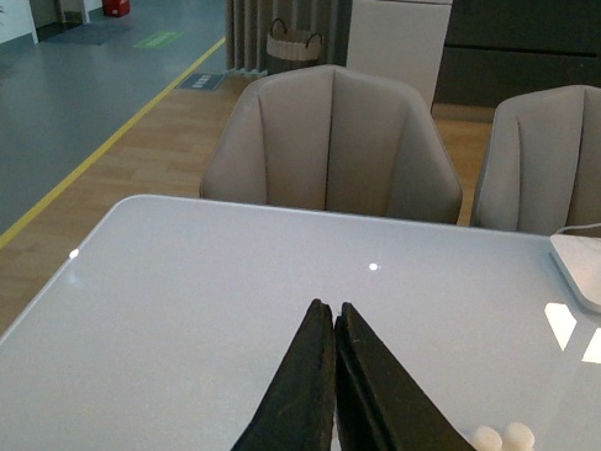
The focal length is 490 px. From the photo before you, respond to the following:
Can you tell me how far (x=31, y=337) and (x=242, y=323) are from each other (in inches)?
9.56

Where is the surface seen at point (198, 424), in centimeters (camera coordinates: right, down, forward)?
(-9.9, 19.3, 47.7)

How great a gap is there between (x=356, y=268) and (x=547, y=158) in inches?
15.87

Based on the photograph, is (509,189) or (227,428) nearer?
(227,428)

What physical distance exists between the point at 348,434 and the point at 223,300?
0.572 m

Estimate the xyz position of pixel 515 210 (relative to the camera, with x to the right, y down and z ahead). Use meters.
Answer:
(0.376, -0.027, 0.871)

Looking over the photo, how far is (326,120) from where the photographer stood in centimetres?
87.2

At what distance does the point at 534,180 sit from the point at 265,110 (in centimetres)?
48.2

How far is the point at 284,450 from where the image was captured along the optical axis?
62mm

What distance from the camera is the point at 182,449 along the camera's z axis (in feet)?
1.491

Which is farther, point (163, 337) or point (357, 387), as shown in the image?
point (163, 337)

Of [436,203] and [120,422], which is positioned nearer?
[120,422]

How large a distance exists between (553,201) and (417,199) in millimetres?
233

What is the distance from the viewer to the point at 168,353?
552 mm

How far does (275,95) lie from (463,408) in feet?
1.888

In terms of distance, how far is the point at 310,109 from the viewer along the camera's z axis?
86.1cm

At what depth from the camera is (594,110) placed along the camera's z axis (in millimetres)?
838

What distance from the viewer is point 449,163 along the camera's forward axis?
866 millimetres

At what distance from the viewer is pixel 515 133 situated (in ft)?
2.773

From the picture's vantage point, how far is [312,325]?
0.289ft

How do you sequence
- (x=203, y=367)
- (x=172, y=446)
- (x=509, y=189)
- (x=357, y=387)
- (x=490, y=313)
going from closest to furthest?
(x=357, y=387) → (x=172, y=446) → (x=203, y=367) → (x=490, y=313) → (x=509, y=189)

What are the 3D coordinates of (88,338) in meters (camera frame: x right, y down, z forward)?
(-0.245, 0.130, 0.562)

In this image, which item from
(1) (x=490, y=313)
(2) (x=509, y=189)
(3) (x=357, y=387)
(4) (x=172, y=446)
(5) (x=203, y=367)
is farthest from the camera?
(2) (x=509, y=189)
